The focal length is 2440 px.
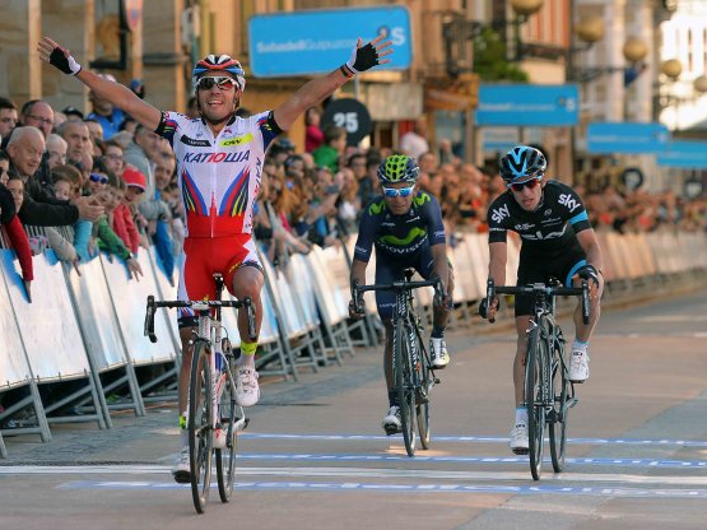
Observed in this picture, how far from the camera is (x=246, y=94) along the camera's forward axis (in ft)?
116

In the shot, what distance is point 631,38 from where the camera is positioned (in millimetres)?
63242

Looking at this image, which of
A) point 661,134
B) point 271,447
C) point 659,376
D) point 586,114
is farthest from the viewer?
point 586,114

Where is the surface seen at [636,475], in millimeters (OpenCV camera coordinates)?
(1471, 1097, 12700)

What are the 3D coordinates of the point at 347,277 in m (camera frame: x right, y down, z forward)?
(-0.06, 0.12, 23.31)

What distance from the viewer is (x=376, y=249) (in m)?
15.1

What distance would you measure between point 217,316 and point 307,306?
31.8 feet

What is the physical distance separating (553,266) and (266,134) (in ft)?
7.59

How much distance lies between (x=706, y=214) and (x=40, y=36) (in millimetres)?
55508

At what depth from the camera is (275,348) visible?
20482mm

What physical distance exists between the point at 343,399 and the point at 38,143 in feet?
11.9

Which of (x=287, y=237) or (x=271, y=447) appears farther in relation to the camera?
(x=287, y=237)

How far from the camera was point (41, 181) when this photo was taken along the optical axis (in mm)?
16103

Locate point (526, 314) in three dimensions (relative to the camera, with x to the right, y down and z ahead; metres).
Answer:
(0.95, 0.27, 13.37)

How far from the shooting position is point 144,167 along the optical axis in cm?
1817

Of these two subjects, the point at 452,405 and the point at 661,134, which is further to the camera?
the point at 661,134

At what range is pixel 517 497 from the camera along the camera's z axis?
38.5ft

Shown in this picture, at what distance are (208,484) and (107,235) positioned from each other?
554 centimetres

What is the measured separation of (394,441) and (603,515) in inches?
154

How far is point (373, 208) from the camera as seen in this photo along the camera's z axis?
15.0 meters

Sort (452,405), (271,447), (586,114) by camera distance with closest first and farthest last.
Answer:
(271,447) < (452,405) < (586,114)

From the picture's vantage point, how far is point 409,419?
45.7ft

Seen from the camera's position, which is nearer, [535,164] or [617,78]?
[535,164]
